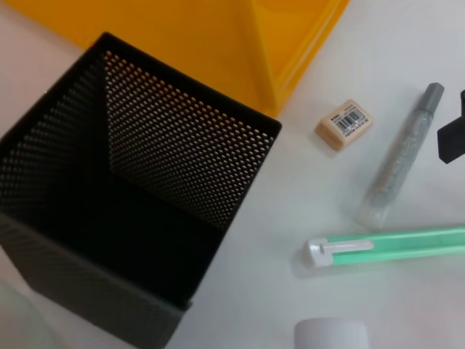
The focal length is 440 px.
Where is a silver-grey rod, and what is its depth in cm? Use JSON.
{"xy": [403, 156], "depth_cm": 28.9}
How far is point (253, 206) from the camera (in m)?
0.261
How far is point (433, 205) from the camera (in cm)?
28.5
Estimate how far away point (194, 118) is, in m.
0.173
